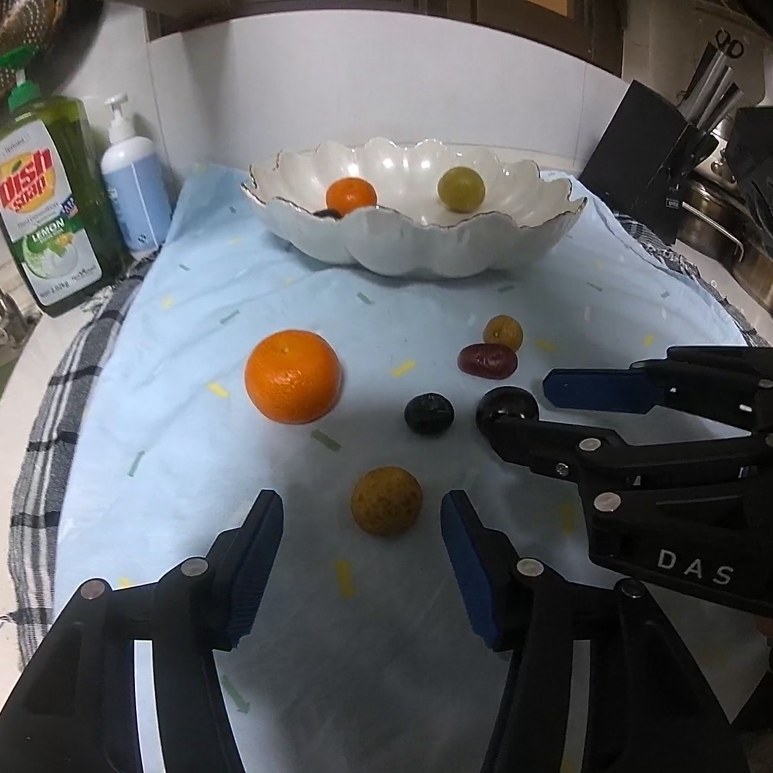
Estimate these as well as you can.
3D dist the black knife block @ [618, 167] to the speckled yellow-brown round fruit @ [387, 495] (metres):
0.551
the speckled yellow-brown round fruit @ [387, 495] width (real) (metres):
0.027
